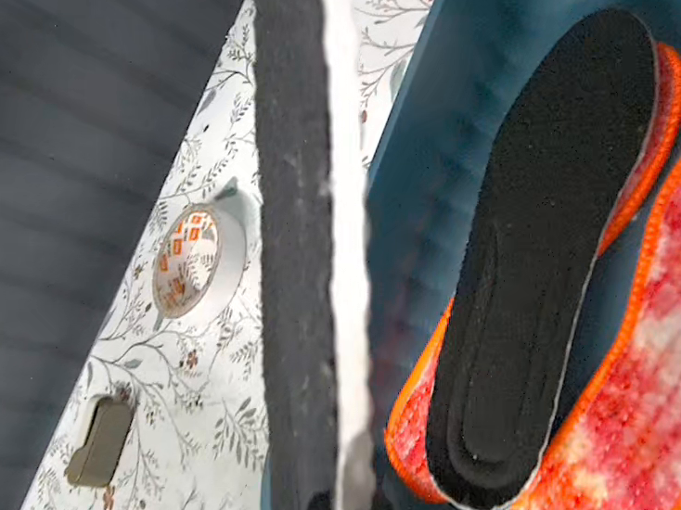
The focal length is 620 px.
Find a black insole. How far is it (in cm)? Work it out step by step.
Position in the image: (566, 148)
Opposite edges: (453, 500), (611, 9)
Size in pixels = √((611 - 453)² + (500 - 9)²) = 516 px
Physical size ≈ 23.5 cm
Distance = focal length × physical size / size in pixels = 620 × 23.5 / 516 = 28.2 cm
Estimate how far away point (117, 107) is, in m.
0.655
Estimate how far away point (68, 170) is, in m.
0.633
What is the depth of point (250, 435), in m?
0.417
